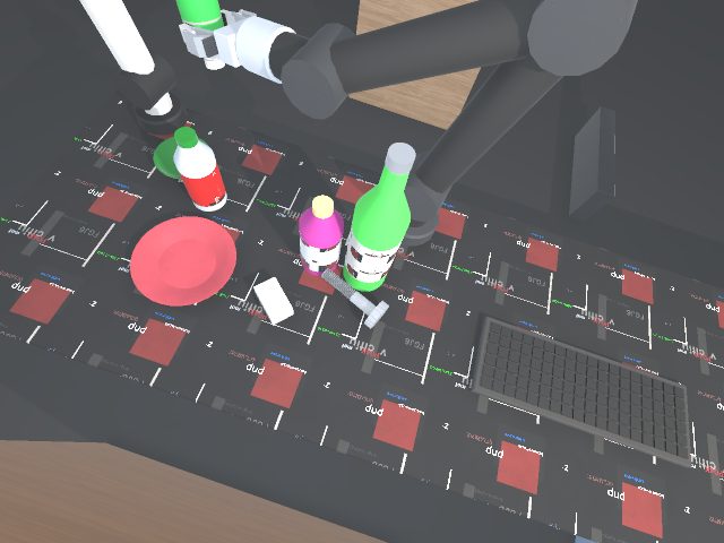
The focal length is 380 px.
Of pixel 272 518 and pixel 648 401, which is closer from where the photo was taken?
pixel 648 401

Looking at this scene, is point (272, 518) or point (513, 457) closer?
point (513, 457)

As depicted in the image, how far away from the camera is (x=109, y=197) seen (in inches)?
26.45

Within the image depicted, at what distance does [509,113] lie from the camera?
0.426 meters

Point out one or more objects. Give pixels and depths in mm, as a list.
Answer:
- bottle (199,171): 590 mm
- plate (183,260): 636 mm
- keyboard (583,390): 616 mm

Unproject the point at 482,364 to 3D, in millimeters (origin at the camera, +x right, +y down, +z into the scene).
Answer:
(195, 151, 616)

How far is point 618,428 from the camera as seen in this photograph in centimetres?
60.0

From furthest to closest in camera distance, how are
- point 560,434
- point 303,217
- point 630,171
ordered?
point 630,171, point 560,434, point 303,217

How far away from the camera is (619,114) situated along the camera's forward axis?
220.5 centimetres

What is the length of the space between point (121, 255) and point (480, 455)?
0.653 meters

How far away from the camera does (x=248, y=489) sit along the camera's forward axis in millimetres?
1206

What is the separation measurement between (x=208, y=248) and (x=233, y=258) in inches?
2.18

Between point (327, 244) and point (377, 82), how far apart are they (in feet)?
0.751

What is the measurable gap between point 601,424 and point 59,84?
7.948ft

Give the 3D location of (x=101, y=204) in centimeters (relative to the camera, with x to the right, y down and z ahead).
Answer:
(-45.5, -11.7, 66.4)

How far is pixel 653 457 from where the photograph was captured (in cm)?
60.2

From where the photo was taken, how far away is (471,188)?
1.835 m

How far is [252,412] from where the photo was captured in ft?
1.825
